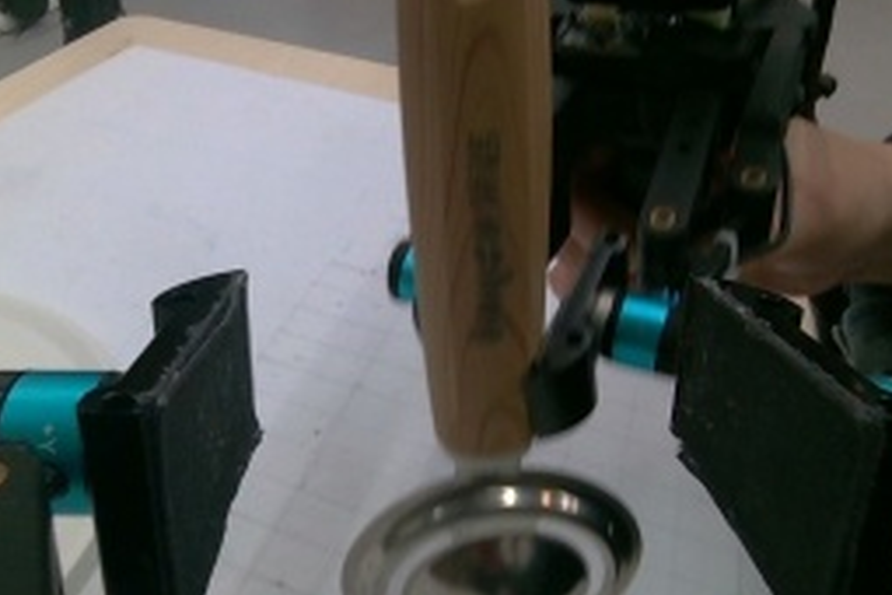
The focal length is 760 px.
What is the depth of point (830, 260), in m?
0.250
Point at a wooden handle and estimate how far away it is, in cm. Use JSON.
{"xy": [470, 5], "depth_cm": 11.0}
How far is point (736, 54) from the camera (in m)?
0.180
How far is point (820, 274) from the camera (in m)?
0.257
